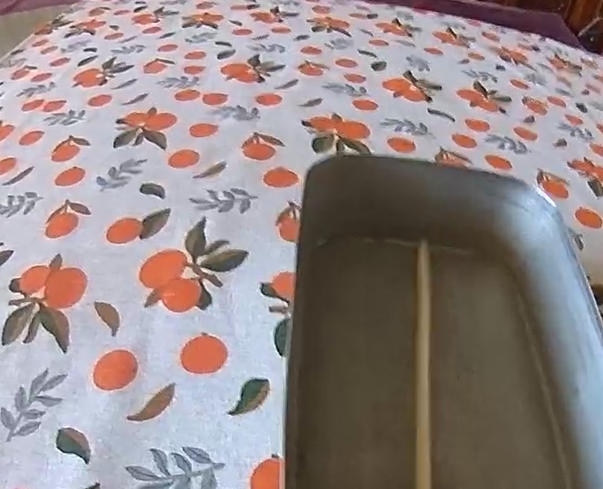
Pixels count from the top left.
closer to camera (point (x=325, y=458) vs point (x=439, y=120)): point (x=325, y=458)
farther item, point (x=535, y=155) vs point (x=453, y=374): point (x=535, y=155)
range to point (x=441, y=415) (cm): 20.9
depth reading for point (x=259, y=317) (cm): 24.5
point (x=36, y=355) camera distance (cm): 22.6
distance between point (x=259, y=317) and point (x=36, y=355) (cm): 10.9
